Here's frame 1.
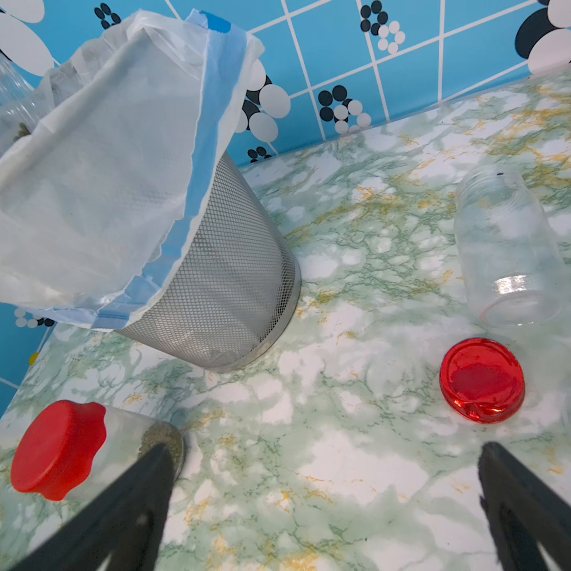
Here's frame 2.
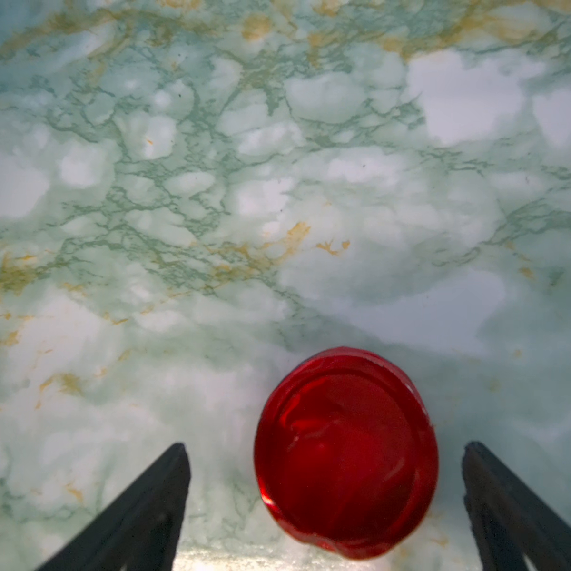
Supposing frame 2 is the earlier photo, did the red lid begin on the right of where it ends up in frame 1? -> yes
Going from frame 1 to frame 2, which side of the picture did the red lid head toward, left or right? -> right
